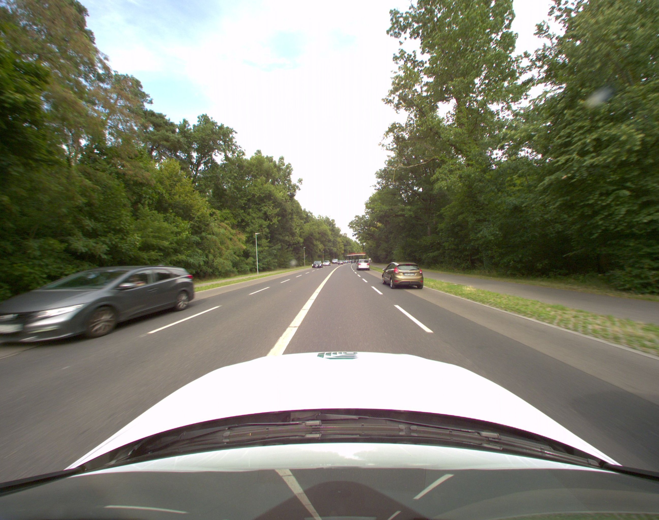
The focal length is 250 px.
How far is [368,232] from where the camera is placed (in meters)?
74.5

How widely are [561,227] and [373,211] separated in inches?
960

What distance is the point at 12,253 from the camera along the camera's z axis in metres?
10.7

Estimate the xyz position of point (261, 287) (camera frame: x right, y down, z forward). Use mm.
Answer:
(-4199, 1659, 14270)

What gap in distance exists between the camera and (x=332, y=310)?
7531mm

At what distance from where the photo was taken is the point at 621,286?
956cm

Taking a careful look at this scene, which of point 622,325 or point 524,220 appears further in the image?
point 524,220

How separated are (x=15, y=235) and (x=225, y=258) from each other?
48.2ft

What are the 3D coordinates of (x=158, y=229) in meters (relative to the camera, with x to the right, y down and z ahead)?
(-12.37, -2.05, 17.37)

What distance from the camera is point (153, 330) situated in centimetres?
553

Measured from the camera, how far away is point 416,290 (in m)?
12.5

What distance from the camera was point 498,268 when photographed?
2001 centimetres

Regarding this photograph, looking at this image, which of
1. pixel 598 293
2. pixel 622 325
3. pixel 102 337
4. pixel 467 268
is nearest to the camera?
pixel 102 337

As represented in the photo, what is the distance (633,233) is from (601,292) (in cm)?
324

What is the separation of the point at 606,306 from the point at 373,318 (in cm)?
722

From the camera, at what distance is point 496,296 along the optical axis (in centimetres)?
953

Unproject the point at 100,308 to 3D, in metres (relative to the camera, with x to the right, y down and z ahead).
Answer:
(-5.16, 1.08, 5.44)

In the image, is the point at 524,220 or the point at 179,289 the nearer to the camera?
the point at 179,289

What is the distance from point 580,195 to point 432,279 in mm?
8890

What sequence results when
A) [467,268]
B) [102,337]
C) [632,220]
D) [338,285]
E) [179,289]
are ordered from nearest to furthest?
[102,337] → [179,289] → [632,220] → [338,285] → [467,268]

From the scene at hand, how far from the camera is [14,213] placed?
11.1 metres

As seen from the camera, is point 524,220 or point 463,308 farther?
point 524,220

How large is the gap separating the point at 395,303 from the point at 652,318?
6161 mm
